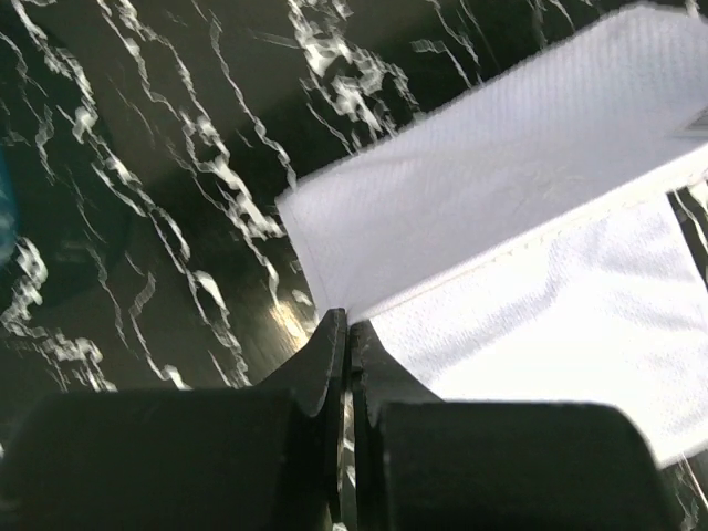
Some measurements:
The spot at pixel (491, 51) is at a depth of 0.284 m.
Seen from the camera, the spot at pixel (71, 261) lies at a depth of 0.296 m.
Between the spot at pixel (506, 324) and the spot at pixel (491, 51), the distance is 0.185 m.
Along the camera's viewing axis, the spot at pixel (506, 324) is 0.304 m out.
